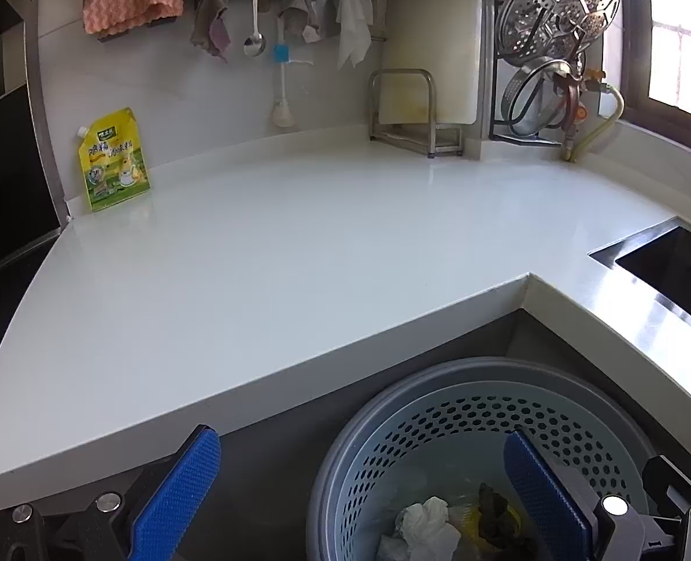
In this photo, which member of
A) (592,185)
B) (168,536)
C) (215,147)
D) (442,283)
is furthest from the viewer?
(215,147)

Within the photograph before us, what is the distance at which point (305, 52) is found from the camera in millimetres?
616

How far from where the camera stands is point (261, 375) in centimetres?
18.8

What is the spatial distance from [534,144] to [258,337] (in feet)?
2.002

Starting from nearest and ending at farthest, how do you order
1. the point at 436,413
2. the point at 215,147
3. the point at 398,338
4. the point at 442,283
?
the point at 398,338 → the point at 442,283 → the point at 436,413 → the point at 215,147

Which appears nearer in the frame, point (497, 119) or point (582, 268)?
point (582, 268)

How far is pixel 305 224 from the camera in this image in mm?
361

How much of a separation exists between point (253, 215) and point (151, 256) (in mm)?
125

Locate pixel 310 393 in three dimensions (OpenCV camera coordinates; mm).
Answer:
(-22, 71, 214)

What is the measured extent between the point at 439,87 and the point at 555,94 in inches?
8.62

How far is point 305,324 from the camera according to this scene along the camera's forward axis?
22.4cm

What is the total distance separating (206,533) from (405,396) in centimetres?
21.1

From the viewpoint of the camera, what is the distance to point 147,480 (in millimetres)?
70

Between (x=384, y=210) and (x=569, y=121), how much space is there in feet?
1.422

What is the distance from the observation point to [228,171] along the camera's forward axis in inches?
24.11

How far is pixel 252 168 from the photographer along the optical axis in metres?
0.606

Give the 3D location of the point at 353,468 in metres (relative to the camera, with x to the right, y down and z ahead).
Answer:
(0.005, 0.134, 0.228)

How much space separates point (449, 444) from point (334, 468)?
15.9 cm

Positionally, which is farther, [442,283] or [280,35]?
[280,35]

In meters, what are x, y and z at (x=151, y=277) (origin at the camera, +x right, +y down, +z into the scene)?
(-0.180, -0.008, 0.295)

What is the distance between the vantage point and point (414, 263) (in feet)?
0.934

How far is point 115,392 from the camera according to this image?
17.8 centimetres

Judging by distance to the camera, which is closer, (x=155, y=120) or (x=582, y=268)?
(x=582, y=268)
